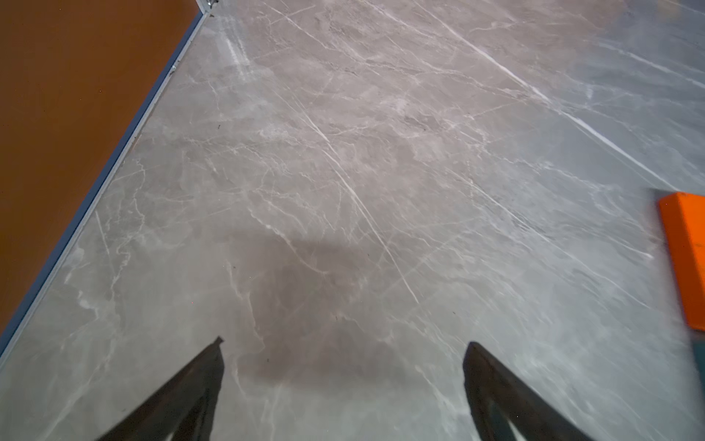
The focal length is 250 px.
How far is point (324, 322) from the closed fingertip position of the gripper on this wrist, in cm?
7.5

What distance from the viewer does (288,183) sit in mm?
212

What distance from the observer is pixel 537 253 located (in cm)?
17.9

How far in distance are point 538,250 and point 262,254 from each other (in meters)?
0.20

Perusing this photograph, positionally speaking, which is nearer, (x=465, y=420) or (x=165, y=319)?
(x=465, y=420)

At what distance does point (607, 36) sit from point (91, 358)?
1.789 ft

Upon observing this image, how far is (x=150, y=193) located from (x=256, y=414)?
0.613ft

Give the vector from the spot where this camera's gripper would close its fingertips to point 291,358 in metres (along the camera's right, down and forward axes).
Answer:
(-0.034, 0.035, 0.064)

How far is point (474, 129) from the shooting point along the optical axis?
0.23 metres

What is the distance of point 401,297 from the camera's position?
171 mm

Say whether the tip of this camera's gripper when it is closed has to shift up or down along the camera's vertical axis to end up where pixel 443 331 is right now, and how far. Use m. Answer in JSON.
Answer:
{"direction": "down", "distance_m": 0.020}

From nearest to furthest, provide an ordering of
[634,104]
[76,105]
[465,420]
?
[465,420]
[76,105]
[634,104]

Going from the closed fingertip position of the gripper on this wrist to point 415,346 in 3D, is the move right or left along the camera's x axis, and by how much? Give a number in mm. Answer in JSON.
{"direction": "right", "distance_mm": 45}

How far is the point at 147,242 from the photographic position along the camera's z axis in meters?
0.20

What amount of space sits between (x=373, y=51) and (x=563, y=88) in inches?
7.66

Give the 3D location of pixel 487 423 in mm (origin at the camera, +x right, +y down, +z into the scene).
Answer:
(48, 65, 82)

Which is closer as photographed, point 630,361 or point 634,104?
point 630,361

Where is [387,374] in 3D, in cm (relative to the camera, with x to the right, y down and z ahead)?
(2.7, 9.2, 15.3)

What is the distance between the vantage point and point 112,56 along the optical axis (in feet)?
0.78

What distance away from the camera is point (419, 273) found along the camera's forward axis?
0.580 feet

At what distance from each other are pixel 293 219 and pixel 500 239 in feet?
0.52

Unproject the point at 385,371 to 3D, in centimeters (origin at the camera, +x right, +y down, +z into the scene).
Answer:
(2.6, 9.0, 15.4)

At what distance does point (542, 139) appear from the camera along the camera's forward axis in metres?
0.22

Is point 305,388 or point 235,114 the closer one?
point 305,388

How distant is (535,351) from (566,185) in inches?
5.02

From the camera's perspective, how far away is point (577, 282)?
17.0 centimetres

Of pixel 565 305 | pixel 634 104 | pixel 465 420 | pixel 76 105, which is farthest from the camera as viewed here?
pixel 634 104
